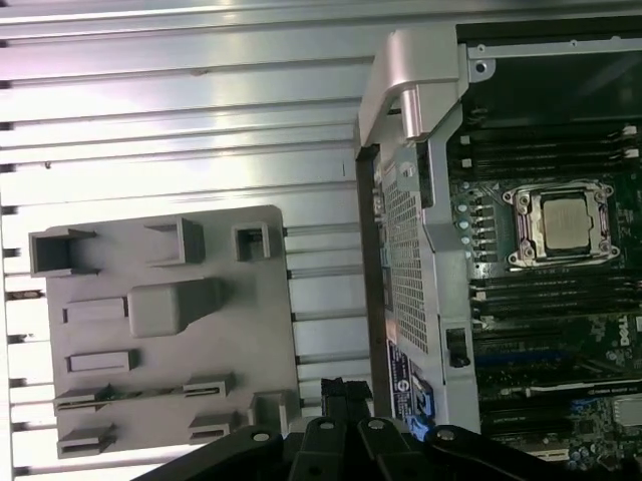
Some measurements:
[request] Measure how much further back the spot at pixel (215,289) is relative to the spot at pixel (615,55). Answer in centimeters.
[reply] approximately 13.4 cm
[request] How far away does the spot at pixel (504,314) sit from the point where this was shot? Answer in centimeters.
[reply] approximately 35.2 cm
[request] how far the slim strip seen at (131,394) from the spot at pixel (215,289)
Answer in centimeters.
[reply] approximately 11.9 cm
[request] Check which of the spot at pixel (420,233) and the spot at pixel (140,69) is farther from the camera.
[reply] the spot at pixel (140,69)
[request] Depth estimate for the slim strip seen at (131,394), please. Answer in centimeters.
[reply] approximately 34.9 cm
